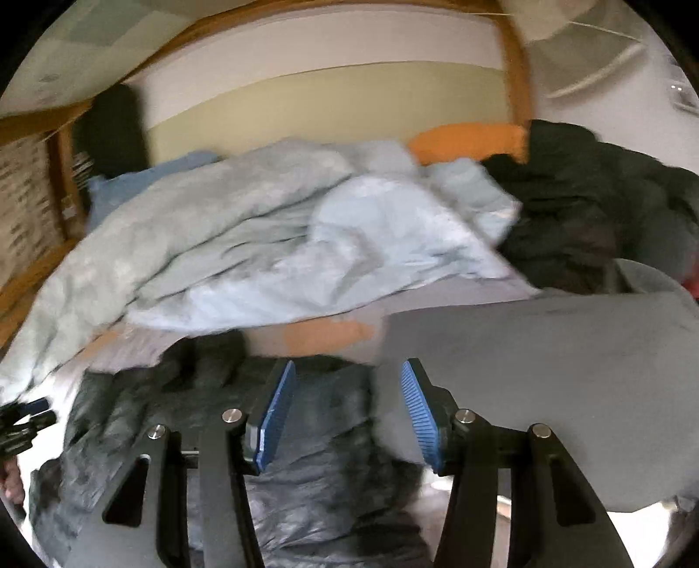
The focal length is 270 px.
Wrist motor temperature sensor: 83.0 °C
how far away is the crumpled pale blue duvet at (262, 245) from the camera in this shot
Looks like 22.3 in.
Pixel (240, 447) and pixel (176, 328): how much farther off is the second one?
15.3 in more distance.
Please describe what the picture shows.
The picture shows a robotic gripper with blue-padded fingers in front of a bed with crumpled pale bedding, dark garments and a large piece of grey material.
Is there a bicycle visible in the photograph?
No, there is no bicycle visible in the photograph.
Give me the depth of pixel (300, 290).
Depth: 17.2 in.
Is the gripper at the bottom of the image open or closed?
Open
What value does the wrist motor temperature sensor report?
83.0 °C
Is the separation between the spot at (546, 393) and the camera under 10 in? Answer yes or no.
Yes.
